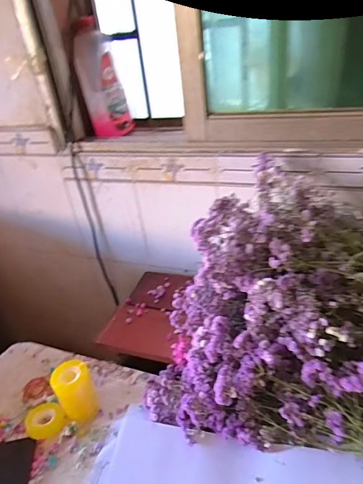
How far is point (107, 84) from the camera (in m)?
0.89
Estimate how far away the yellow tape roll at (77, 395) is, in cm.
59.9
